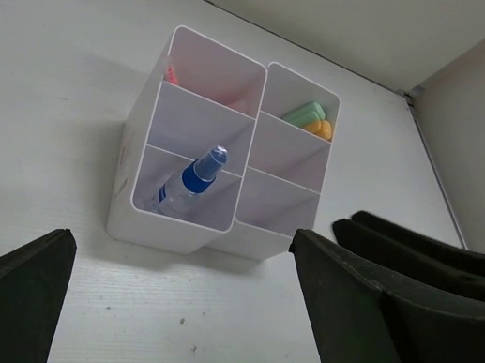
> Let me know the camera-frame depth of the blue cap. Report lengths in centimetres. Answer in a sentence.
Seen from the camera, the blue cap lies at a depth of 27.3 cm.
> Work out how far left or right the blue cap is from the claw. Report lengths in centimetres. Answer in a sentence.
The horizontal offset in the image from the tool tip to the blue cap is 0.8 cm to the right.
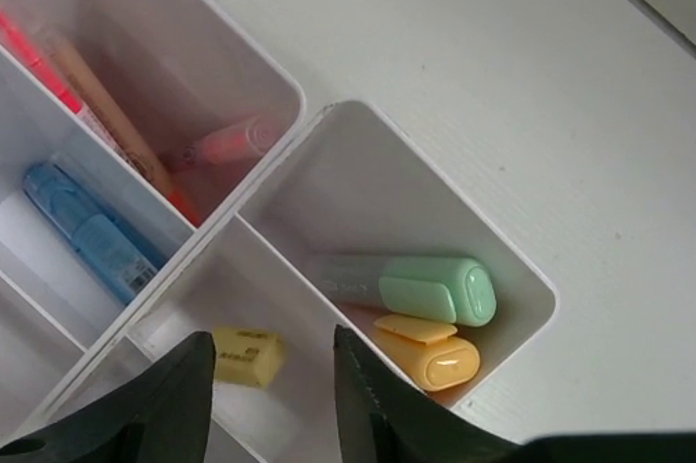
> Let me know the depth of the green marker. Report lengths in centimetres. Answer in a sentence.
Seen from the camera, the green marker lies at a depth of 18.6 cm.
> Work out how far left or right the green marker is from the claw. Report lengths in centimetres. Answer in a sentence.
The horizontal offset in the image from the tool tip to the green marker is 5.0 cm to the right.
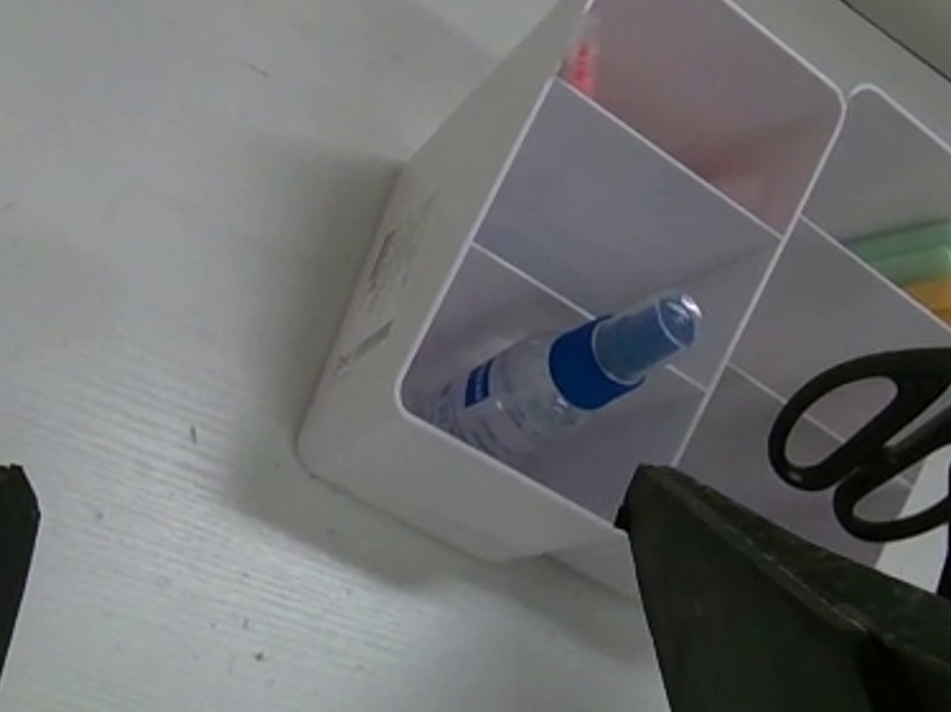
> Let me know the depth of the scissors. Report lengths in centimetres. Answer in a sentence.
Seen from the camera, the scissors lie at a depth of 29.5 cm.
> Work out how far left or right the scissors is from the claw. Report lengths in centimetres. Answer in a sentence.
The horizontal offset in the image from the tool tip to the scissors is 17.5 cm to the right.
